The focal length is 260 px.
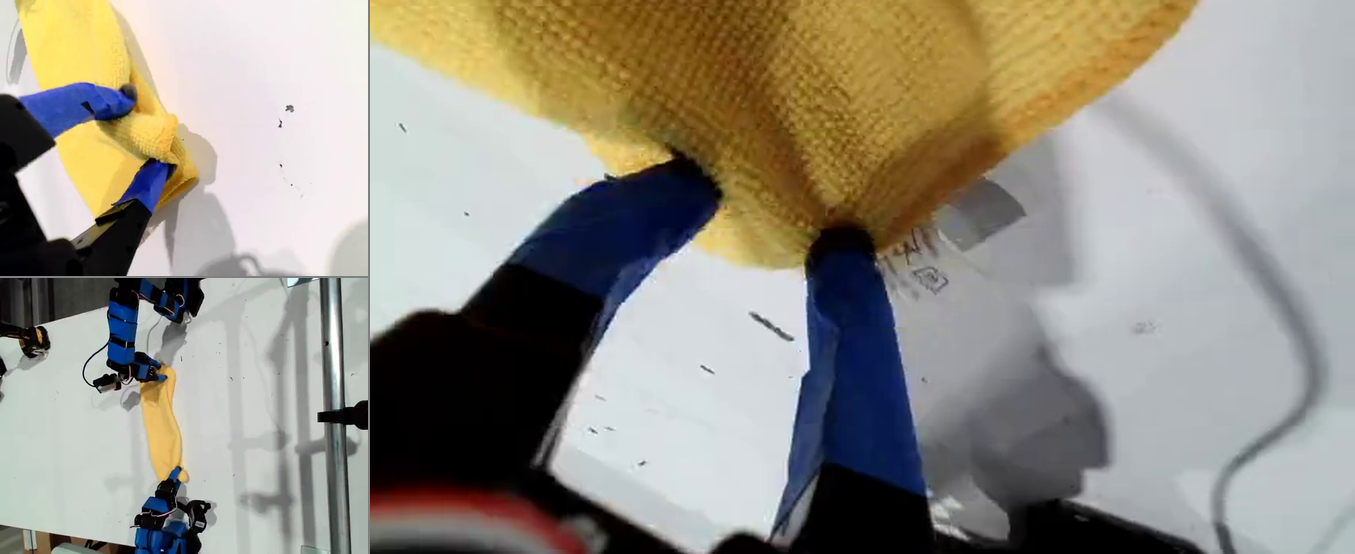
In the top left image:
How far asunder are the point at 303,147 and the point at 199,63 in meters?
0.083

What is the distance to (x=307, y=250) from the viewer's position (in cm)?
12.2

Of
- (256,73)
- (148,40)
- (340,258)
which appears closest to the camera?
(340,258)

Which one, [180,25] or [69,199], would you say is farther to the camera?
[69,199]

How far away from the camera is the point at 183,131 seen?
0.172 m

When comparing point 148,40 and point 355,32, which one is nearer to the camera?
point 355,32

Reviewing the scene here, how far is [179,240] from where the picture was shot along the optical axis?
0.166m

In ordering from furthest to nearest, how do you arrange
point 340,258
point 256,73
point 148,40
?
point 148,40 → point 256,73 → point 340,258

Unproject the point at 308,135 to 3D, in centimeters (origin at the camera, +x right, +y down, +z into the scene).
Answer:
(5.9, -0.1, 12.6)

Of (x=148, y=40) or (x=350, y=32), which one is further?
(x=148, y=40)

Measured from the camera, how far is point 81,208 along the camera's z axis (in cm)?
23.2

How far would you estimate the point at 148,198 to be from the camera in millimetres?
104

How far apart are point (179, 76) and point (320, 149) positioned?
0.328ft

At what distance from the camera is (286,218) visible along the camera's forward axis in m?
0.129

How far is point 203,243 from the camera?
0.155 metres

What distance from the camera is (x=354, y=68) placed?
116mm

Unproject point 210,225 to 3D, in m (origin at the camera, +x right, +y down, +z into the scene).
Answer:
(0.014, 0.051, 0.154)

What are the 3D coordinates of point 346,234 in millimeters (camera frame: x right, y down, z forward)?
(70, 42, 113)

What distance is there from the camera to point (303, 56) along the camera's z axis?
0.130m

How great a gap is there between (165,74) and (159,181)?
0.094m

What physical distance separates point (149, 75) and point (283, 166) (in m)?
0.117

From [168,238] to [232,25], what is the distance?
0.139m

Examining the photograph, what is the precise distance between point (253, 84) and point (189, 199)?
0.261 feet
